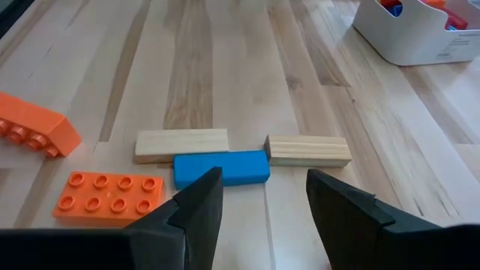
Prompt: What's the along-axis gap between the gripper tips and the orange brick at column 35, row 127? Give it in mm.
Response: Approx. 67 mm

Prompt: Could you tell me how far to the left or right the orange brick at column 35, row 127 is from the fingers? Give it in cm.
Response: 15.9 cm to the left

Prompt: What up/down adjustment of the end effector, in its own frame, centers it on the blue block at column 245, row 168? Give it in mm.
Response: 37 mm down

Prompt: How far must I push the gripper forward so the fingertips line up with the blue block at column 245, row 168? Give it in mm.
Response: Approx. 79 mm

